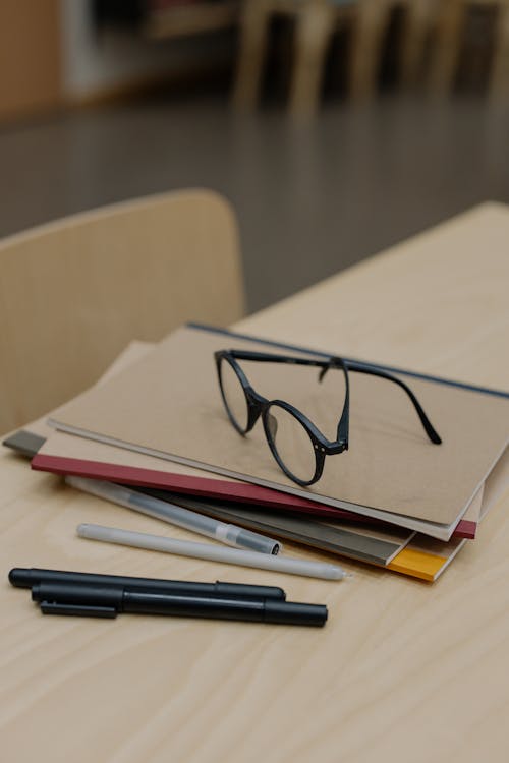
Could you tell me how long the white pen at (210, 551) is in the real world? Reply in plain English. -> The overall length of the white pen at (210, 551) works out to 0.134 m.
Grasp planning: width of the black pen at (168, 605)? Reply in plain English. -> The span of the black pen at (168, 605) from edge to edge is 0.009 m.
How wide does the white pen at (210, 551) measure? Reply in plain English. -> The true width of the white pen at (210, 551) is 0.007 m.
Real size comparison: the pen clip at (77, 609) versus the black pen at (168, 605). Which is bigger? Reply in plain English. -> Physically, out of the black pen at (168, 605) and the pen clip at (77, 609), the larger is the black pen.
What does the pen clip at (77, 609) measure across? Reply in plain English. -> The span of the pen clip at (77, 609) from edge to edge is 0.005 m.
